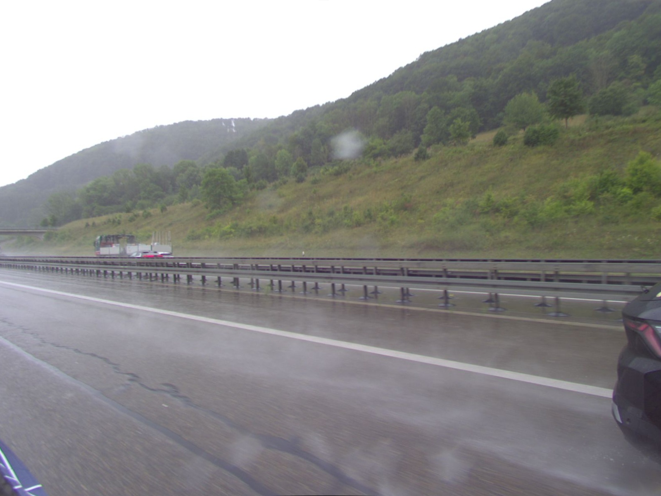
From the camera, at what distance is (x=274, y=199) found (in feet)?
254

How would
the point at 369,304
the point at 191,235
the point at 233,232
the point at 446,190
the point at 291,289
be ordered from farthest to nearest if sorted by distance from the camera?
the point at 191,235, the point at 233,232, the point at 446,190, the point at 291,289, the point at 369,304

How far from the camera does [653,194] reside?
1165 inches

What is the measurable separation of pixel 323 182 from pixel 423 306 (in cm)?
6590

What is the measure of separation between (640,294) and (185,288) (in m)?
17.8

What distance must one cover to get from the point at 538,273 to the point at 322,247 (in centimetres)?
3443

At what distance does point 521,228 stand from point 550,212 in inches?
95.7

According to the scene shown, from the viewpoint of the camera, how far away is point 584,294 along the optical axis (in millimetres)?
8541

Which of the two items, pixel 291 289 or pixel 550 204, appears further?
pixel 550 204

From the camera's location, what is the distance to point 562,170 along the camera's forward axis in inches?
1676

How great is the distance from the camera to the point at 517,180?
142 feet

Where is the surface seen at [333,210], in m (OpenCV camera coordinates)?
(0.34, -4.73, 53.33)

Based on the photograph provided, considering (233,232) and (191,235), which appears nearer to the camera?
(233,232)

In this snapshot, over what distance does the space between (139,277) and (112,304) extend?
11719 mm

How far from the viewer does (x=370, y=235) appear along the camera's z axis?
142 ft

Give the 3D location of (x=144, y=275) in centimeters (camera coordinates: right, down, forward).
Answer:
(-1150, 166, 2539)

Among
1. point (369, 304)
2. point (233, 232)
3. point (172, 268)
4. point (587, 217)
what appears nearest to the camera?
point (369, 304)

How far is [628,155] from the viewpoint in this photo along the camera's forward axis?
40709 millimetres

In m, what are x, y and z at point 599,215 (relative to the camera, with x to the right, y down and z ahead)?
(20.74, -2.45, 32.00)

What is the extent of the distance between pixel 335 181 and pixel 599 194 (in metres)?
45.1

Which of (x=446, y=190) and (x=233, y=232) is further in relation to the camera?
(x=233, y=232)

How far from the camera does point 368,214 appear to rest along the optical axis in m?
48.1

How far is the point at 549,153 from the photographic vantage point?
158 feet
